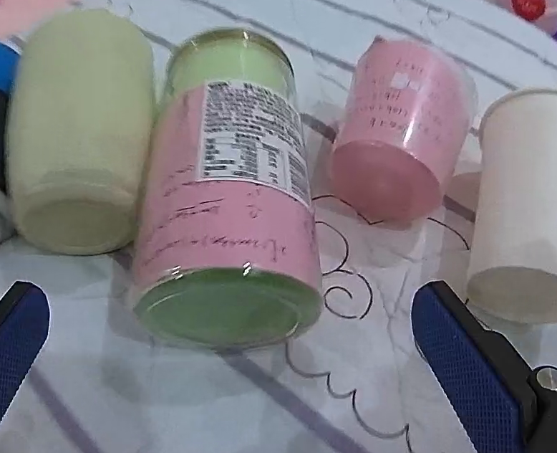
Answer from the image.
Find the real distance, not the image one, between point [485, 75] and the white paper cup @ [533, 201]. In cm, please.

Around 16.6 cm, point to point.

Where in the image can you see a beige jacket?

I can't see the beige jacket here.

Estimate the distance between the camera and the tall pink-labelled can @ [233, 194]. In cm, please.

13.8 cm, roughly.

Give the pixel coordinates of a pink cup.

[398, 135]

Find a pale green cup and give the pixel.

[76, 127]

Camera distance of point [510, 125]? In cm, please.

I'd estimate 17.6 cm.

